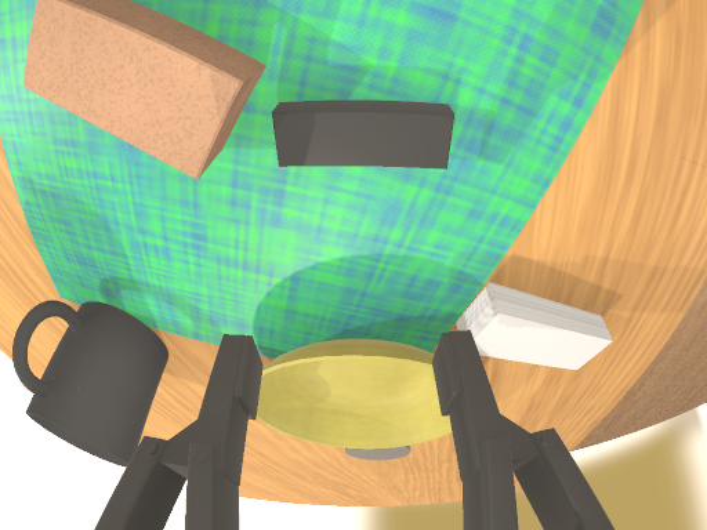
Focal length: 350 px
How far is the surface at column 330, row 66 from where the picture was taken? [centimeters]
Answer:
9.6 centimeters
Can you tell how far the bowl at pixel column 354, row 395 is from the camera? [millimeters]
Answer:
236 millimeters
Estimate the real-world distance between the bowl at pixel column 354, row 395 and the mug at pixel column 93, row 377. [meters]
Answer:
0.175 meters
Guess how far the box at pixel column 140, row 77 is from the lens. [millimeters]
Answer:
74 millimeters
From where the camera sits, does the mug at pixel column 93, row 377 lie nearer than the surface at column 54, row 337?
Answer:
yes
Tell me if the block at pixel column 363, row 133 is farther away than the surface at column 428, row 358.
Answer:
no
